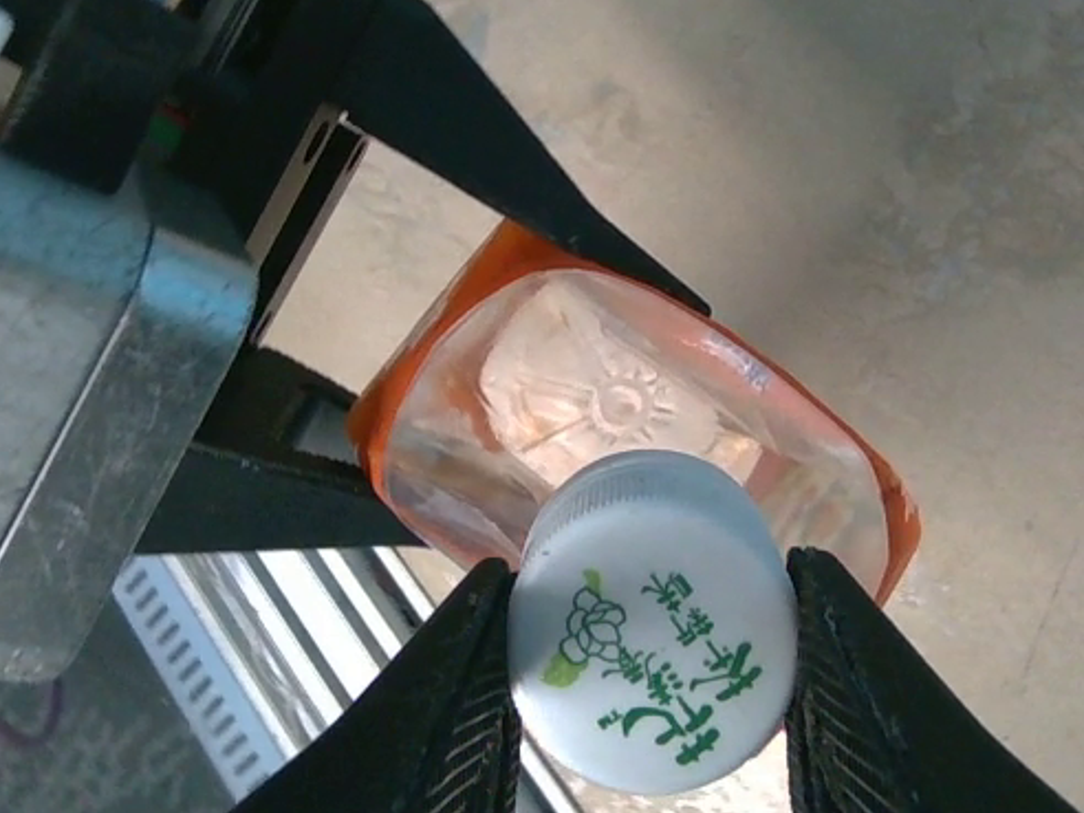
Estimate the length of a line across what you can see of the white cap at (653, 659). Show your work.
Physical span ≈ 3.4 cm
Endpoints: (653, 452), (653, 794)
Apparent span = 794 - 452 = 342 px
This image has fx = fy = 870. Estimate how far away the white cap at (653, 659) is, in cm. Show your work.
Depth = focal length * physical span / apparent span = 870 * 3.4 / 342 = 8.6 cm
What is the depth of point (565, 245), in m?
0.14
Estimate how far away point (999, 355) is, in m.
0.32
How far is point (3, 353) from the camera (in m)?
0.06
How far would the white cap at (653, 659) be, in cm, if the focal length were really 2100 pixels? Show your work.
Depth = focal length * physical span / apparent span = 2100 * 3.4 / 342 = 20.9 cm
